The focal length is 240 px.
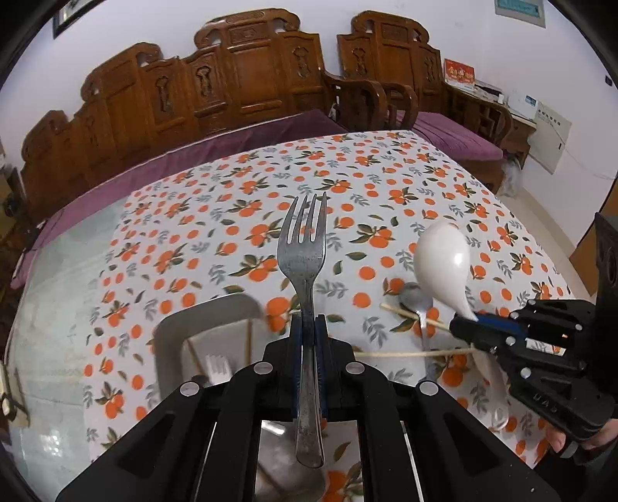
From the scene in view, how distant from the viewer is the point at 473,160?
0.773 metres

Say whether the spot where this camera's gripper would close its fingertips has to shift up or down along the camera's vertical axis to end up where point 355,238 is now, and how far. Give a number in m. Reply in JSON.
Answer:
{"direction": "up", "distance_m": 0.070}

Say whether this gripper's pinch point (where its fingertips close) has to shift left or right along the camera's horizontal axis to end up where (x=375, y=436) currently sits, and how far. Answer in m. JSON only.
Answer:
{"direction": "right", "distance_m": 0.018}

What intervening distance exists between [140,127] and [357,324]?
1321mm

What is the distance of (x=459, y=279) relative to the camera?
0.459ft

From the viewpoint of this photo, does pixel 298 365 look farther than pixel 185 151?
No

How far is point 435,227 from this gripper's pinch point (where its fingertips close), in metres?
0.116

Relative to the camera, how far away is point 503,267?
0.284m

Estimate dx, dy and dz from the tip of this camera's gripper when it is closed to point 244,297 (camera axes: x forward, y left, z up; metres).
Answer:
(0.099, 0.064, 0.000)

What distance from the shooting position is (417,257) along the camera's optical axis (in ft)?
0.532

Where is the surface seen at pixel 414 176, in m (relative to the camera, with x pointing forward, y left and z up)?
(0.438, -0.220, 0.181)

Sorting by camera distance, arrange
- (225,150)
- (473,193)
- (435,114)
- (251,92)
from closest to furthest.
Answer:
(473,193) < (225,150) < (251,92) < (435,114)

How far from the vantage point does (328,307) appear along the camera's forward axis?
0.892 feet

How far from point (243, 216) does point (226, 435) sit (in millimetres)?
367

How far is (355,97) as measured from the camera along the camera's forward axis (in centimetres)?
73.3

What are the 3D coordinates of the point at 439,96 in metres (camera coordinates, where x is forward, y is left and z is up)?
(1.062, -0.833, 1.057)

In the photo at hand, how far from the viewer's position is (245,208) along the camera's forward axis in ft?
1.305

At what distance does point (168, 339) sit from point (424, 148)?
2.245 ft

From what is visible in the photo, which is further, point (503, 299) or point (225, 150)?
point (225, 150)

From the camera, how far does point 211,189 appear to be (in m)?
0.449

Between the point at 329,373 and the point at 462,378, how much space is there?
8.78 inches

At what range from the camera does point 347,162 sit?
47.9 centimetres

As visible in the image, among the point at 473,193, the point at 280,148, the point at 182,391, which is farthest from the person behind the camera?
the point at 280,148

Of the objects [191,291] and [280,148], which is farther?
[280,148]

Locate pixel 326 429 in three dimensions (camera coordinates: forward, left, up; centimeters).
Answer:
(18.8, -1.7, -16.1)

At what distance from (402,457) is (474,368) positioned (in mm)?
245

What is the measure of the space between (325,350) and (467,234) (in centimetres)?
36.1
